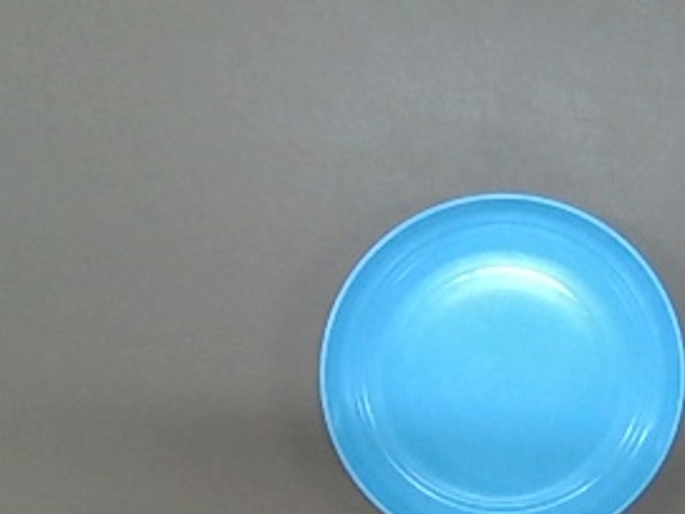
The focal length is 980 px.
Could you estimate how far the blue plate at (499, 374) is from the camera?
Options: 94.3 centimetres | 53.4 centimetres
53.4 centimetres
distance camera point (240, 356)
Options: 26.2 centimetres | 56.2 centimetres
56.2 centimetres
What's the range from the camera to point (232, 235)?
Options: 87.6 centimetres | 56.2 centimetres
56.2 centimetres
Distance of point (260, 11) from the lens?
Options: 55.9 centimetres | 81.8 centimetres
55.9 centimetres
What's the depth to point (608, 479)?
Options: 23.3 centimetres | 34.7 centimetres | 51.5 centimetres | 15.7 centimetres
51.5 centimetres
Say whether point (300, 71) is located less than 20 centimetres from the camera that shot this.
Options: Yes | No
No
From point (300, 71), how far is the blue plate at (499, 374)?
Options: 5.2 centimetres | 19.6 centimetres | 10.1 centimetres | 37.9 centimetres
19.6 centimetres
